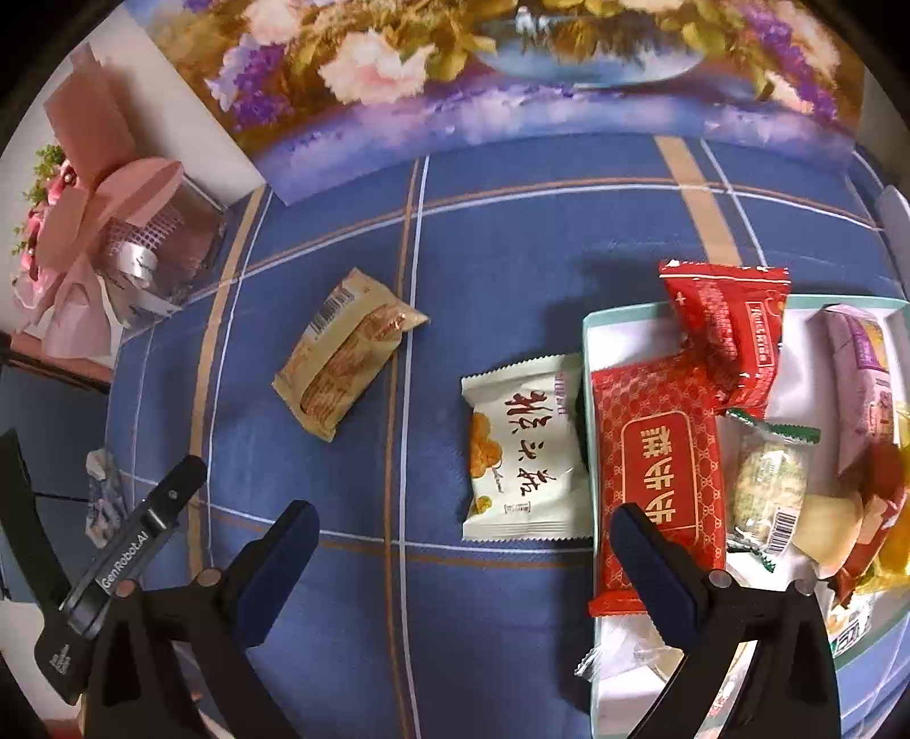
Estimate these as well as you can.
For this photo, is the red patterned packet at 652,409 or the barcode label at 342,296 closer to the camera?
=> red patterned packet
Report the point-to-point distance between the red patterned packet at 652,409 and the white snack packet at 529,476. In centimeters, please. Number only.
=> 6.5
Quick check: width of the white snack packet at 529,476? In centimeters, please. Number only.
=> 5.1
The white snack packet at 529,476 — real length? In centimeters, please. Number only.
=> 8.9
